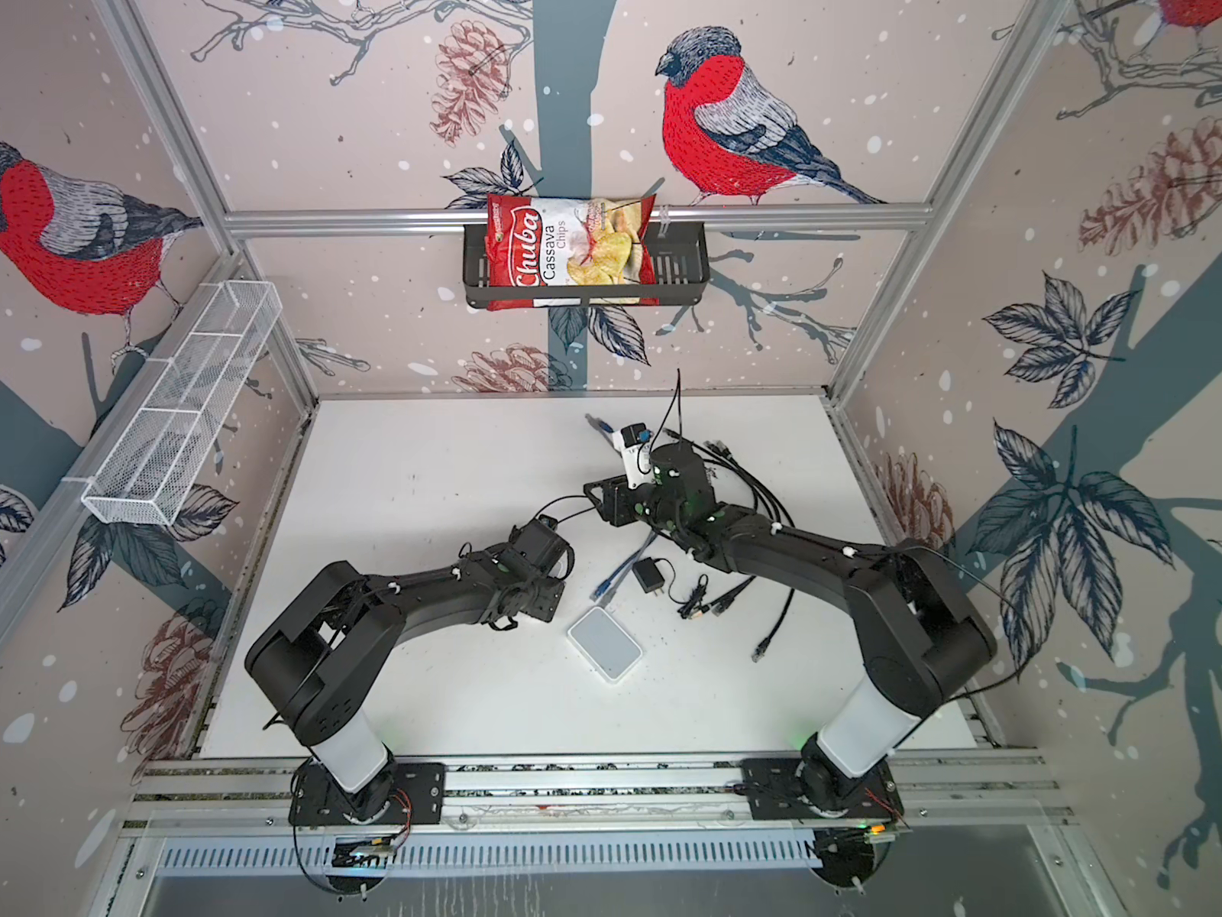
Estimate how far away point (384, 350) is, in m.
1.205
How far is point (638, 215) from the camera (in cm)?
89.1
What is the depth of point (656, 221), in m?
0.930
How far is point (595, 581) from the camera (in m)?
0.954
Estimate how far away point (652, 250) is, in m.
0.938
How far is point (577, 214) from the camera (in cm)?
88.4
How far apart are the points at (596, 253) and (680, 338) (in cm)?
37.0
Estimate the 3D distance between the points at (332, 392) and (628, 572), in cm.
78.9
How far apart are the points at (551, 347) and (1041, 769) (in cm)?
104.5
